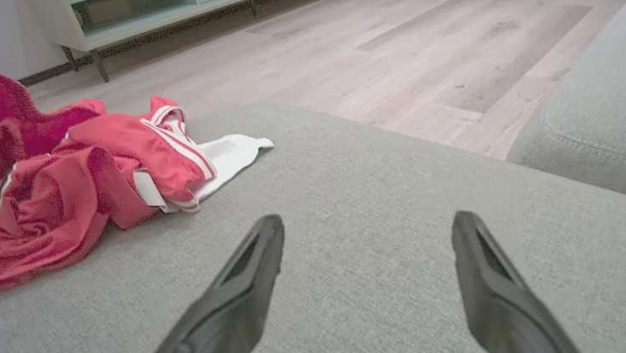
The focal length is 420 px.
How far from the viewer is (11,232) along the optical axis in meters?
0.328

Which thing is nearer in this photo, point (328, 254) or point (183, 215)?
point (328, 254)

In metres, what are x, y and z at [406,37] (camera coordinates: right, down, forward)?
(0.414, -0.613, 1.843)

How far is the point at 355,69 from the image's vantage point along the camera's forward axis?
5.309 ft

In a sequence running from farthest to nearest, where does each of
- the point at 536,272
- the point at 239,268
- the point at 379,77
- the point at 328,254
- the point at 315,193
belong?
the point at 379,77 > the point at 315,193 > the point at 328,254 > the point at 536,272 > the point at 239,268

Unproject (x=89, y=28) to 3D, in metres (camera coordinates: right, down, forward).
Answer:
(-0.971, -0.644, 1.956)

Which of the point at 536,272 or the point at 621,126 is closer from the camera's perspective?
the point at 536,272

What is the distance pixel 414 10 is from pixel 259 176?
81.60 inches

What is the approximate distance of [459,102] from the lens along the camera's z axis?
4.123 feet

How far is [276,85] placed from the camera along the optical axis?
5.258ft

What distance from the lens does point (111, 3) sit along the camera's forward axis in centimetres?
206.4

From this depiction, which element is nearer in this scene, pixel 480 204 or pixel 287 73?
pixel 480 204

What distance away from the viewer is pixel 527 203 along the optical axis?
0.295 metres

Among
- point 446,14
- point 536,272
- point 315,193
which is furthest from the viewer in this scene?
point 446,14

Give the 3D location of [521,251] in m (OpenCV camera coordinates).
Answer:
(0.132, 0.048, 0.250)

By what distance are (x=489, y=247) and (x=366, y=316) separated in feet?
0.510

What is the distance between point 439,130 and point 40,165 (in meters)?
0.978

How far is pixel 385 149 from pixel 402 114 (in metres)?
0.887

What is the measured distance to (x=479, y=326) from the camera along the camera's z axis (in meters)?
0.082

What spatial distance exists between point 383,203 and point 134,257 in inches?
7.38

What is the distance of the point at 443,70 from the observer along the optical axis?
4.846ft

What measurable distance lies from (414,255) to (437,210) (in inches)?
2.11

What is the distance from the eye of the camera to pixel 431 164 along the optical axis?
36.5cm
